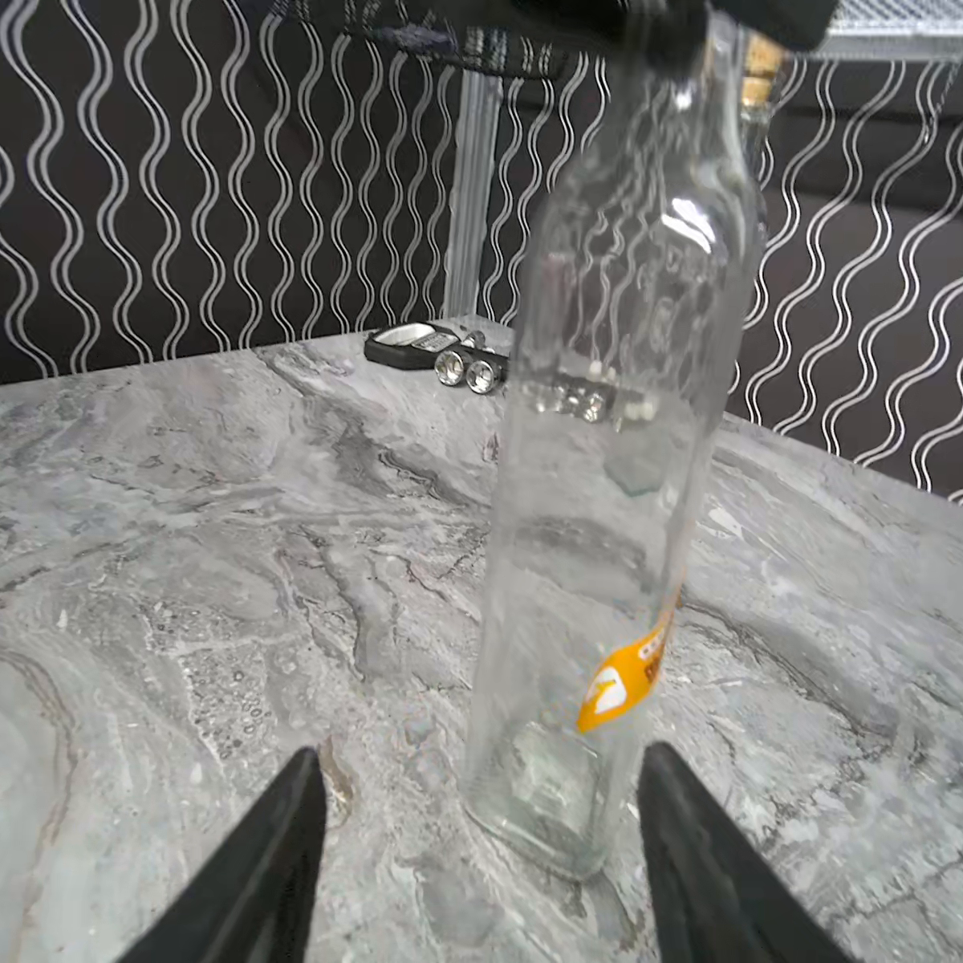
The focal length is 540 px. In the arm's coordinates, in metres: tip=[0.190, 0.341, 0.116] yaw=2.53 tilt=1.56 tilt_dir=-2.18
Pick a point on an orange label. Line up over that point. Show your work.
Orange label: pixel (625, 676)
Going straight down, the gripper lands: below the image
Gap right in the image: about 0.041 m
Gap up in the image: about 0.048 m
Image right, in the arm's axes = (cos(yaw), sin(yaw)) = (cos(2.53), sin(2.53)) = (-0.819, 0.574)
Image up, in the arm's axes = (-sin(yaw), cos(yaw)) = (-0.574, -0.819)
Move = gap right * image right + gap up * image up = 0.041 * (-0.819, 0.574) + 0.048 * (-0.574, -0.819) = (-0.061, -0.016) m
New position = tip + move = (0.190, 0.341) + (-0.061, -0.016) = (0.129, 0.325) m
Distance to move = sqrt((-0.061)^2 + (-0.016)^2) = 0.063 m
Lined up before the move (within 0.02 m)? 0.063 >= 0.02, so no
